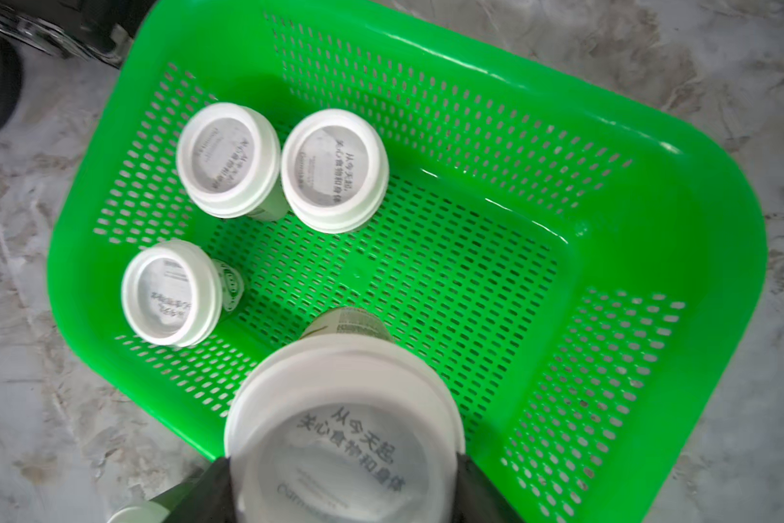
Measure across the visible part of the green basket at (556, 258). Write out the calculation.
True size ~ 37.4 cm
Edges: (87, 154), (713, 388)
Size in the image = sqrt((713 - 87)**2 + (388 - 154)**2) = 668 px
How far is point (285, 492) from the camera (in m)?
0.091
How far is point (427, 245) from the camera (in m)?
0.268
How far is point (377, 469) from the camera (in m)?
0.091
